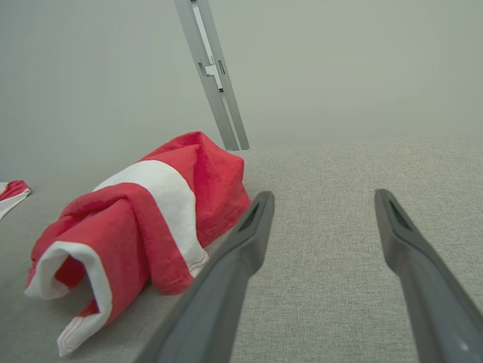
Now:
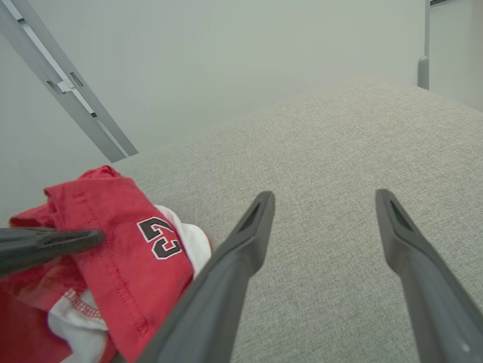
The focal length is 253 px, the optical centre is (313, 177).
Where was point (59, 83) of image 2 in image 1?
[207, 67]
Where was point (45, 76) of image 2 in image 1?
[198, 58]
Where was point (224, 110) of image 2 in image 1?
[332, 125]
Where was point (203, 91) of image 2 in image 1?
[320, 103]
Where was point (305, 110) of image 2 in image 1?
[432, 161]
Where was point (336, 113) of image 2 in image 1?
[472, 179]
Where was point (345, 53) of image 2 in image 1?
[476, 99]
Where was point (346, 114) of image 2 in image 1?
out of view
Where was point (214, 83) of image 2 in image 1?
[332, 98]
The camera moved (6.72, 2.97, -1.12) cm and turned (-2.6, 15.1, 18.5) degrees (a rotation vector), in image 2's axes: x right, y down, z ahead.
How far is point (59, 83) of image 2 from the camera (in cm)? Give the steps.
Same point in image 1: (207, 67)
Lens distortion: too large to triangulate
Depth ≈ 57.8 cm
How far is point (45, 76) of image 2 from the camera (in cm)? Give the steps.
Same point in image 1: (198, 58)
Lens distortion: too large to triangulate
Depth ≈ 56.1 cm
